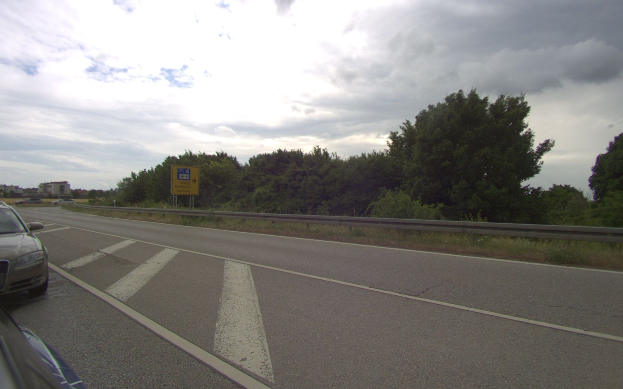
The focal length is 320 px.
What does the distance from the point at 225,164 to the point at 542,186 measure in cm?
2889

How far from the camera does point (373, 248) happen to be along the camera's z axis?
9.08 metres

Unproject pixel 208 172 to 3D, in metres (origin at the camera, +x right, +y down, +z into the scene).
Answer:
(-11.08, -2.34, 34.72)

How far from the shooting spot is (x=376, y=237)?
32.9ft

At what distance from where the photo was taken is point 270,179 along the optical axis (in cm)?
2909

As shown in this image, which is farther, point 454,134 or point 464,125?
point 464,125

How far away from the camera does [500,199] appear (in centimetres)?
1708

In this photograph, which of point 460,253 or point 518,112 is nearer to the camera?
point 460,253

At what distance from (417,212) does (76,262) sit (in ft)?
31.8

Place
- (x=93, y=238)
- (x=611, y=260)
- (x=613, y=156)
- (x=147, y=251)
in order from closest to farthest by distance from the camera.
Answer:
(x=611, y=260), (x=147, y=251), (x=93, y=238), (x=613, y=156)

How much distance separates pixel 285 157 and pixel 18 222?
3065 cm

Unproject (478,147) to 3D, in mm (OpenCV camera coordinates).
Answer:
(9358, -2580, 18354)

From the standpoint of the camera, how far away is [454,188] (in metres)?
17.5

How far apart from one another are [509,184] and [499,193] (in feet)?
5.44

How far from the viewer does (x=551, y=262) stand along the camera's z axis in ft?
22.3

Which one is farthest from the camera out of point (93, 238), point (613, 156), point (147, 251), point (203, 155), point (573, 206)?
point (573, 206)

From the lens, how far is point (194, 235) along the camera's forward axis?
12597mm

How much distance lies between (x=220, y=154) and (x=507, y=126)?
31034 millimetres

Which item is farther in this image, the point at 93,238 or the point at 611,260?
the point at 93,238

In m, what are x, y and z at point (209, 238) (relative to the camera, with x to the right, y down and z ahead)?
(-3.67, 1.56, 11.62)

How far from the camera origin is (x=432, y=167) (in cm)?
1912

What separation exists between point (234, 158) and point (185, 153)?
19.5 feet

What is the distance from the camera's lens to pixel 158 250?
9.10m
